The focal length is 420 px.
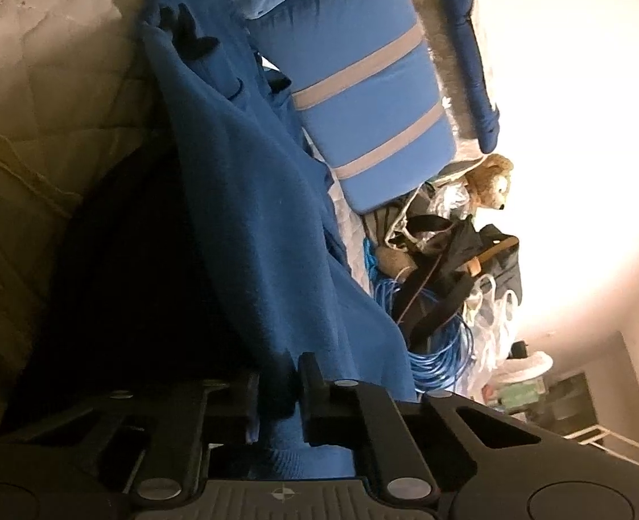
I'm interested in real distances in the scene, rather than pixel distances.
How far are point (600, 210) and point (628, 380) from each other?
7.729 feet

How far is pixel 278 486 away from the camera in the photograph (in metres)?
0.061

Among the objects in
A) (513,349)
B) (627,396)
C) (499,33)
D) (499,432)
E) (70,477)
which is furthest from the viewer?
(627,396)

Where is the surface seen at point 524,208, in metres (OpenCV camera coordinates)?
(0.904, -0.228, 1.705)

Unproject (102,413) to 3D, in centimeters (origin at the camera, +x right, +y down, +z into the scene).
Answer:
(-4.7, 3.3, 7.9)

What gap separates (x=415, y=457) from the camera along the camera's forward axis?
0.070 m

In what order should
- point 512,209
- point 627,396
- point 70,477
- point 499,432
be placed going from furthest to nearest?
point 627,396 > point 512,209 > point 499,432 > point 70,477

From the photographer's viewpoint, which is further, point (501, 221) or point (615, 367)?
point (615, 367)

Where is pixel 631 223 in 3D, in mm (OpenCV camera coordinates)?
(1788, -213, 1925)

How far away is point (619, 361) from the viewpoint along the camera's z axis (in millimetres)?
3230

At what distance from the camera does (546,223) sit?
5.951 ft

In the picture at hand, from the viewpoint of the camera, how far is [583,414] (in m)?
3.505

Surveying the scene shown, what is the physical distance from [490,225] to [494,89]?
0.732 metres

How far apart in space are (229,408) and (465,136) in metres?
1.210

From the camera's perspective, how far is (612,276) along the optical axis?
237.0 centimetres

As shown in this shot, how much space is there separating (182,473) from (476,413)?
0.063m

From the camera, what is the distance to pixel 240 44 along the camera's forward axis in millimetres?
542

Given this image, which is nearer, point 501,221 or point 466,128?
point 466,128

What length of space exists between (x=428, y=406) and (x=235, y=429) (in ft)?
0.145

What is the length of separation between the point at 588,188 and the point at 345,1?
155.6cm

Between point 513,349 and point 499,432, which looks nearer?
point 499,432

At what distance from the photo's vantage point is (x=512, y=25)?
104.1cm

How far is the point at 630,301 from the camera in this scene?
9.003 ft
